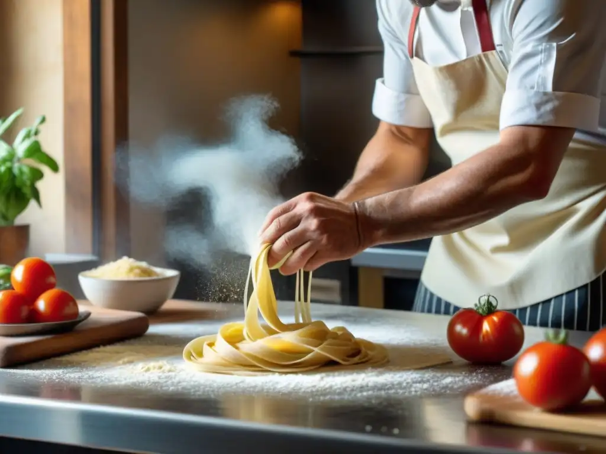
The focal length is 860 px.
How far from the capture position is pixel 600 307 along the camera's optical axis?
5.55 ft

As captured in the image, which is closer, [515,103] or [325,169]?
[515,103]

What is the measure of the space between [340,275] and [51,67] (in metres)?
1.22

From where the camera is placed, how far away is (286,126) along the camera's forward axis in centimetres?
319

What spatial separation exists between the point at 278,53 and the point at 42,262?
1775 millimetres

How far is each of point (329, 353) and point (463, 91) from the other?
27.1 inches

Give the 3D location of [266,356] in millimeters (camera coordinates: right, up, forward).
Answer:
(-56, -200, 1323)

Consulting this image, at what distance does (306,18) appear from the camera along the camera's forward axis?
10.5ft

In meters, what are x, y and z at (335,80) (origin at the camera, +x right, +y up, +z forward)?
(0.12, 0.54, 3.16)

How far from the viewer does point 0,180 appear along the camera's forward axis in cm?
243

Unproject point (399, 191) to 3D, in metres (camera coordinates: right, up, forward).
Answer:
(0.16, 0.06, 1.45)

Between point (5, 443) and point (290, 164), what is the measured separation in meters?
1.94

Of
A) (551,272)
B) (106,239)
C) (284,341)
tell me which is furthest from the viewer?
(106,239)

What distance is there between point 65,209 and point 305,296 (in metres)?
0.99

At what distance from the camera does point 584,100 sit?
144cm

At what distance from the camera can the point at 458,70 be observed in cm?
172

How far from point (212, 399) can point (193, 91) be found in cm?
197

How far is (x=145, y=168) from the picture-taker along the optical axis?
112 inches

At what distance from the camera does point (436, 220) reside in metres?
1.44

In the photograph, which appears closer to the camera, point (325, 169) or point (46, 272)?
point (46, 272)

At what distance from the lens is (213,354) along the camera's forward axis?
1.34 m

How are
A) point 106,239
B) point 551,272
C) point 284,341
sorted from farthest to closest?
point 106,239 → point 551,272 → point 284,341

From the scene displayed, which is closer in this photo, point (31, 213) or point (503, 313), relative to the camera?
point (503, 313)
